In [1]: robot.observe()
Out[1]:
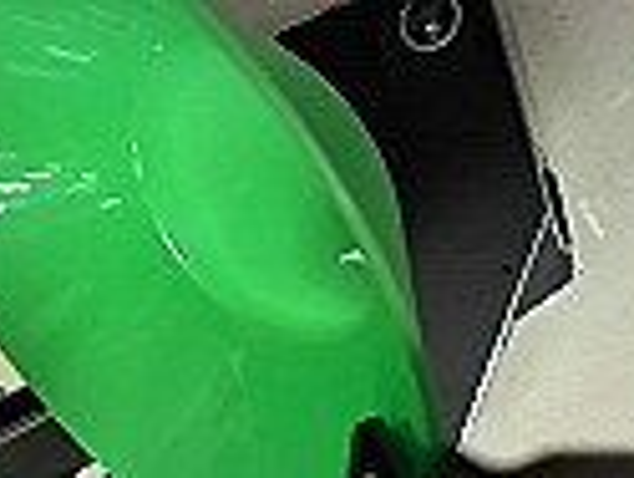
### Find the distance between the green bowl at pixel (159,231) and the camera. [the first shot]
roughly 8.2 inches

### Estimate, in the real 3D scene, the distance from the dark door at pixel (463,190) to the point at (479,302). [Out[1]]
roughly 4.2 inches

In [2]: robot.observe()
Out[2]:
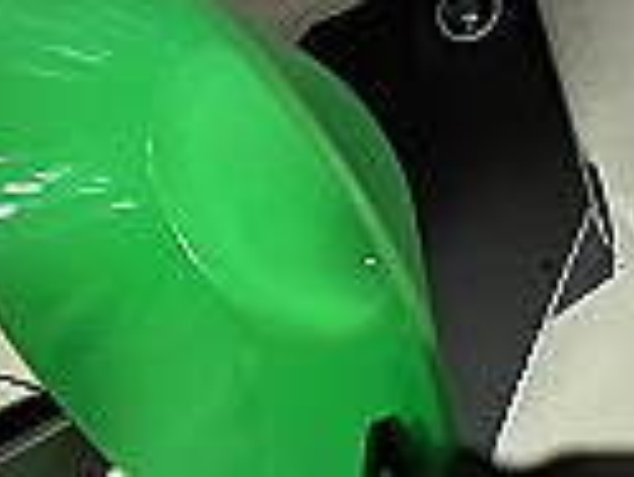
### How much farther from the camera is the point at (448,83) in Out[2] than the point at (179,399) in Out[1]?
9.1 inches

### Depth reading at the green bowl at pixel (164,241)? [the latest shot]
roughly 8.3 inches

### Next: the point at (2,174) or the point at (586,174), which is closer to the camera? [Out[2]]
the point at (2,174)

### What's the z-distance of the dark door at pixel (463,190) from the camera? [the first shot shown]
roughly 17.1 inches

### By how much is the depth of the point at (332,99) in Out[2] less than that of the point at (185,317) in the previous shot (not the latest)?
3.4 inches

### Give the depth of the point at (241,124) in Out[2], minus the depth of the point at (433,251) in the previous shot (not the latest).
-10.5 inches

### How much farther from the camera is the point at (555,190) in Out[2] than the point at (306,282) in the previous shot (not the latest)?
8.3 inches

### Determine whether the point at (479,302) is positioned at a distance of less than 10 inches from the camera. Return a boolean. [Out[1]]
false

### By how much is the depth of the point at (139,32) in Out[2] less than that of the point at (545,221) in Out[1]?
9.6 inches

